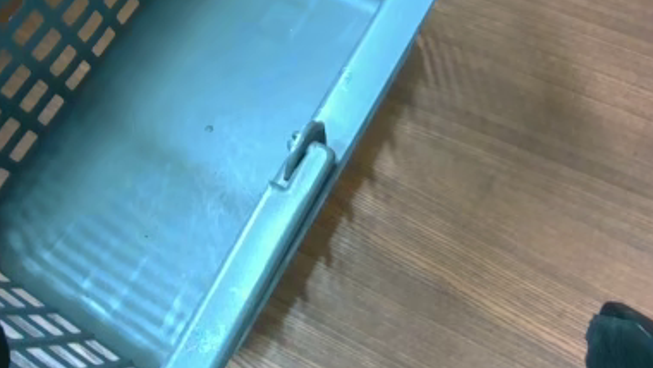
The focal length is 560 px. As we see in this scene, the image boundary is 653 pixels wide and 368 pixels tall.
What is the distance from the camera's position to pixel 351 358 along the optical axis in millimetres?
435

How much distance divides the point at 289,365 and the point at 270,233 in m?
0.295

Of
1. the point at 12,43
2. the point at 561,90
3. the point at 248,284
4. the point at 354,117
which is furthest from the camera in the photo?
the point at 561,90

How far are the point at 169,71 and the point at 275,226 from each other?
0.339 m

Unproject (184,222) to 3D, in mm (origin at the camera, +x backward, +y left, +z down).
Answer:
(-436, 112, 30)

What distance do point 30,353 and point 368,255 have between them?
249mm

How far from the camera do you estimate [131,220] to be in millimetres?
436

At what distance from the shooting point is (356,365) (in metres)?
0.433

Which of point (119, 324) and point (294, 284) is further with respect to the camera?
point (294, 284)

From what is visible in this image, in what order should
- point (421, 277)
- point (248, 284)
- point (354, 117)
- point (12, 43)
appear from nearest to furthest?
point (248, 284), point (354, 117), point (12, 43), point (421, 277)

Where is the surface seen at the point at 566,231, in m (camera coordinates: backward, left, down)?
(-0.455, -0.189, 0.037)

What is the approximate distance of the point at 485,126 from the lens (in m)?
0.485

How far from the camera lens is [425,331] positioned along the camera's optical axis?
0.438 meters

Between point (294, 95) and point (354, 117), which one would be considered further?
point (294, 95)

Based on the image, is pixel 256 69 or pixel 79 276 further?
pixel 256 69

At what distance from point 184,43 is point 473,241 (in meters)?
0.293

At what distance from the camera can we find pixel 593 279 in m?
0.443

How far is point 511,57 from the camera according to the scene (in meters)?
0.502

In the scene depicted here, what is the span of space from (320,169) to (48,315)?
12.38 inches

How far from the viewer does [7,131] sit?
411mm

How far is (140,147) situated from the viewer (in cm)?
45.0

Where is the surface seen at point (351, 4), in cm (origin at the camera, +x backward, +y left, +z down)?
(-48.2, -2.1, -15.8)

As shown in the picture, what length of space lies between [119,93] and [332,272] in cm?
23.2
